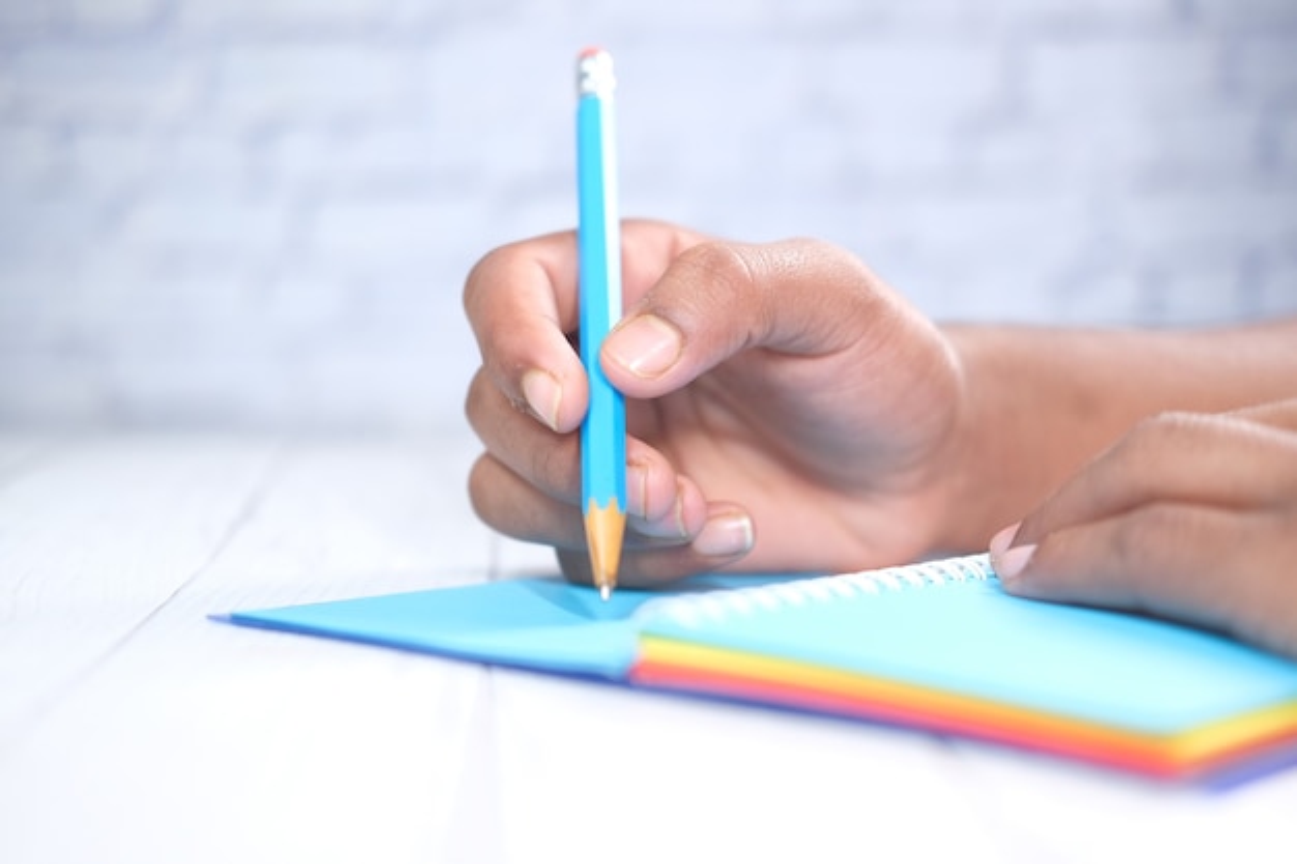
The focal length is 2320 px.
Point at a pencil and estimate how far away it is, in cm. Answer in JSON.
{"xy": [597, 313], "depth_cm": 47.9}
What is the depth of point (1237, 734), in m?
0.36
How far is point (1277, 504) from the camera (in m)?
0.39
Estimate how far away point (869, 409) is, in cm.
54.2
